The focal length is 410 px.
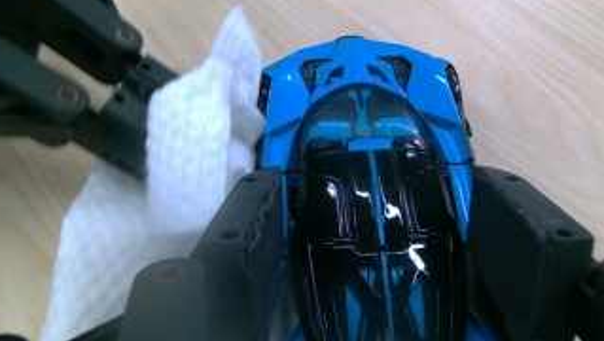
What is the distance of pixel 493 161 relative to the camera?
14.1 centimetres

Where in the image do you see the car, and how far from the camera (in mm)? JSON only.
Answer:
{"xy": [362, 91], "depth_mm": 132}

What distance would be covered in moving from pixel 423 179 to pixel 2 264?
133 mm

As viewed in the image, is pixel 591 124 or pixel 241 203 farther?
pixel 591 124

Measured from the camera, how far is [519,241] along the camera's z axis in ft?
0.225

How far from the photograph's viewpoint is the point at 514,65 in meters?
0.163

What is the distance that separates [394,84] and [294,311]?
8.1 centimetres

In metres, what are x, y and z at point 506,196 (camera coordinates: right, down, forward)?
(0.039, 0.005, 0.074)

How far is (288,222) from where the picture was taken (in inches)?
4.05

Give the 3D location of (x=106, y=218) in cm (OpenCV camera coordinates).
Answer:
(-5.3, 1.3, 11.8)

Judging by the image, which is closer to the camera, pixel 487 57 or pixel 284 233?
pixel 284 233

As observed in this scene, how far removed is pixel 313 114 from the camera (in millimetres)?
129

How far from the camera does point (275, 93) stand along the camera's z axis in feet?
0.430

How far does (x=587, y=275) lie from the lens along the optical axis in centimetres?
6.2

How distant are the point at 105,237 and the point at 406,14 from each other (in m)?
0.149

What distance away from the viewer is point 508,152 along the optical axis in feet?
0.468

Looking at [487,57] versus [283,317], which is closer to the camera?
[283,317]

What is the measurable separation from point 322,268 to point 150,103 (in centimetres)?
6.3
